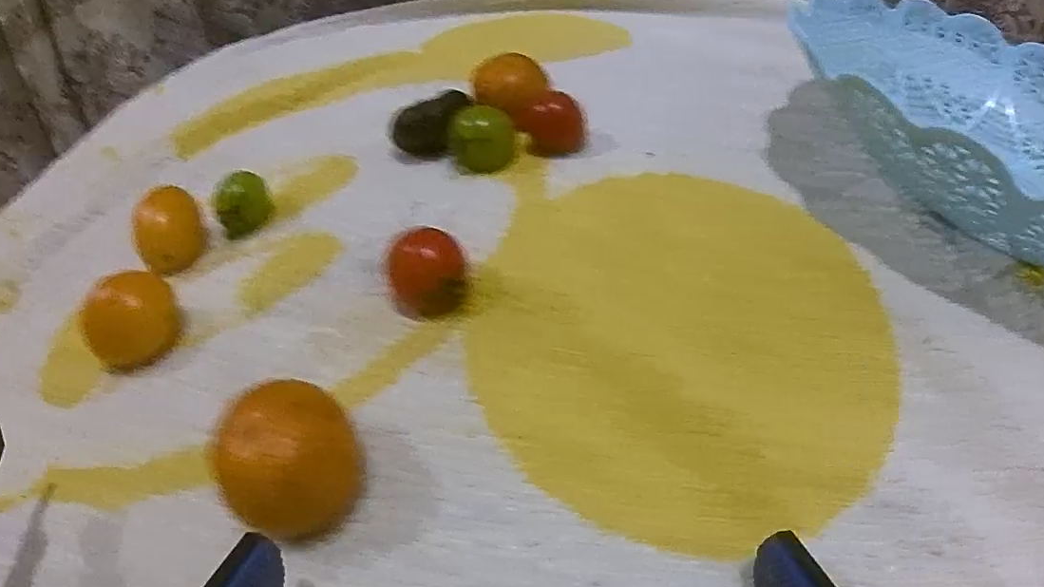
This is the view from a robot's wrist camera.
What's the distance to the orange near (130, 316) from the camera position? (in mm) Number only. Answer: 175
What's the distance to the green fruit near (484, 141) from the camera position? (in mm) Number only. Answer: 227
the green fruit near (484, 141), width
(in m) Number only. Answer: 0.028
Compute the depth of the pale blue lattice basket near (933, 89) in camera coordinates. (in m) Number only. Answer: 0.222
